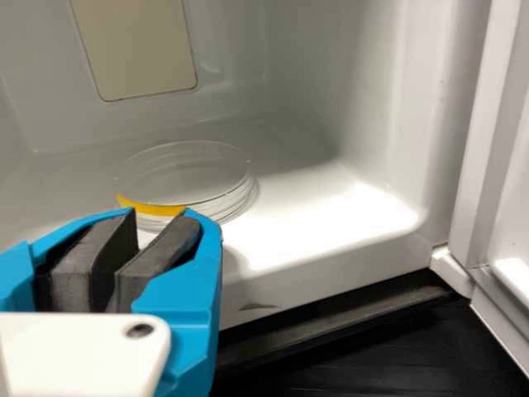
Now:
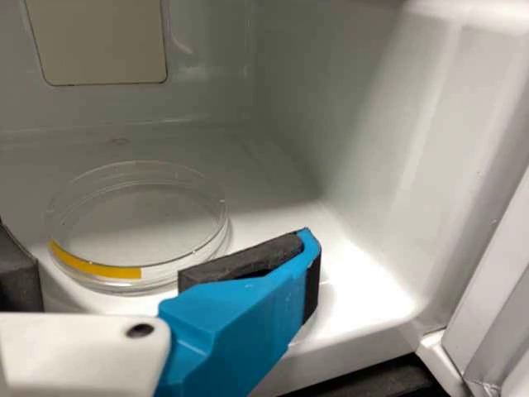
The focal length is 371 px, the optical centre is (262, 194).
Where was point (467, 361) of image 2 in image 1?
[466, 252]
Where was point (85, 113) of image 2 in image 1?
[134, 120]
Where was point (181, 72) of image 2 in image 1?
[208, 75]
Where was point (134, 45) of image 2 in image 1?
[167, 58]
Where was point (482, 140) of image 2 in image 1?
[438, 53]
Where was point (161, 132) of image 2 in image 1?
[197, 129]
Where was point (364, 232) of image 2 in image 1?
[372, 171]
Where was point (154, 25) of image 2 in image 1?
[182, 38]
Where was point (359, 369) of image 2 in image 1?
[376, 282]
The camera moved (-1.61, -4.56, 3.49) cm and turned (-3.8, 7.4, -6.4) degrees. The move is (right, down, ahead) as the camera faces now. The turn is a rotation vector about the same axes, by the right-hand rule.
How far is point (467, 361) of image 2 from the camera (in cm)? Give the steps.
Same point in image 1: (466, 252)
Lens distortion: small
Corrected for the turn = (466, 252) rotated by (3.8, -7.4, 6.4) degrees = (400, 243)
Disparity in y = 243 − 361 = -118 px
Pixels from centre = 243 − 194 = 49 px
Depth = (focal length × move down − pixels from centre × move ahead) / disparity = (371 × (-4.56) − 49 × 3.49) / (-118) = (-1691.76 − 171.01) / (-118) = -1862.77 / (-118) = 15.8 cm
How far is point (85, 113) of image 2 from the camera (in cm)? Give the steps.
Same point in image 1: (134, 120)
Lens distortion: small
Corrected for the turn = (134, 120) rotated by (3.8, -7.4, 6.4) degrees = (86, 72)
Disparity in y = 72 − 113 = -41 px
Pixels from centre = 72 − 194 = -122 px
Depth = (focal length × move down − pixels from centre × move ahead) / disparity = (371 × (-4.56) − (-122) × 3.49) / (-41) = (-1691.76 − (-425.78)) / (-41) = -1265.98 / (-41) = 30.9 cm
